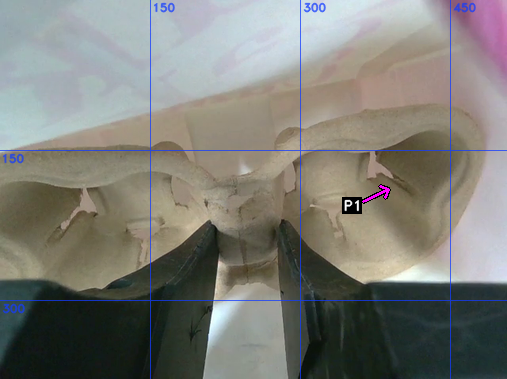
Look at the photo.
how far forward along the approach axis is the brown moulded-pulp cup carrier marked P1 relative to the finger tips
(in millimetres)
14 mm.
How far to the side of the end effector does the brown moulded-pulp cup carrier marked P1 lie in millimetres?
Right by 67 mm.
